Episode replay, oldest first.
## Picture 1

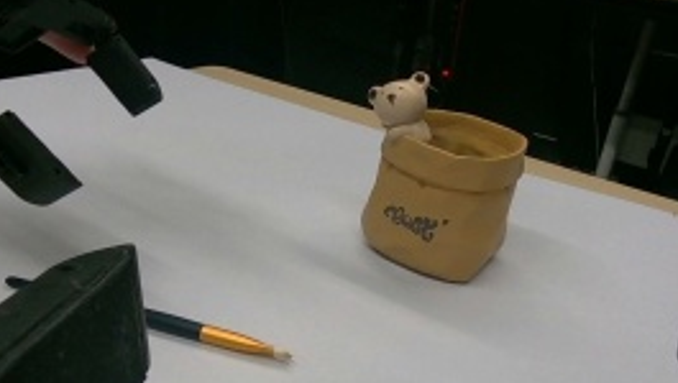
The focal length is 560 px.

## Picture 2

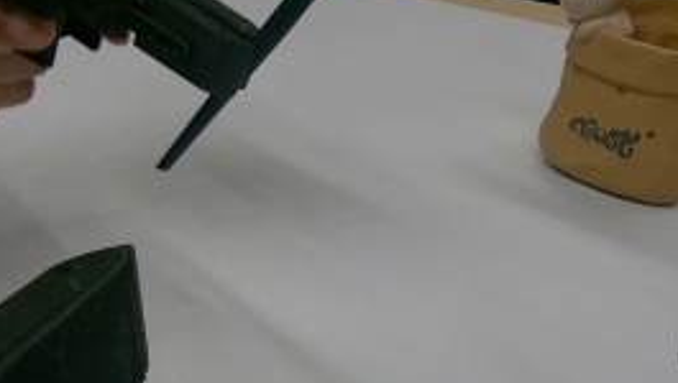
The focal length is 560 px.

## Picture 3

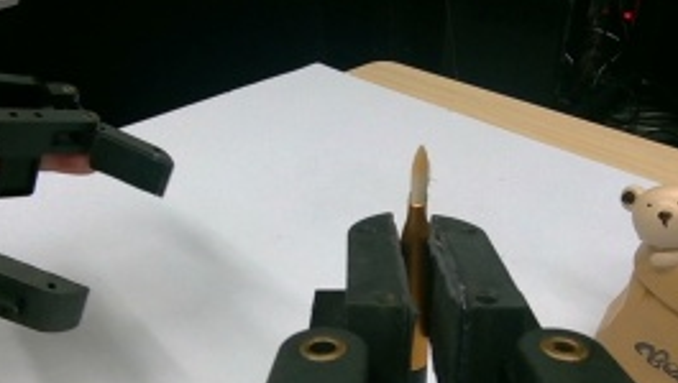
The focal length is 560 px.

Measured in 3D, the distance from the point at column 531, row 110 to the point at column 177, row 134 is 34.0cm.
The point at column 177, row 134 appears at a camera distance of 51.5cm.
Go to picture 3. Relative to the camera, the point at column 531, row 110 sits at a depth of 55.2cm.
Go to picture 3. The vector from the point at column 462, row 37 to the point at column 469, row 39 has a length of 2.4cm.
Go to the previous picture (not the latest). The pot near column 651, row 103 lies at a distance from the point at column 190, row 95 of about 30.2cm.
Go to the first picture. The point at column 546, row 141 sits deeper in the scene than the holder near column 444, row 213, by 175.8cm.
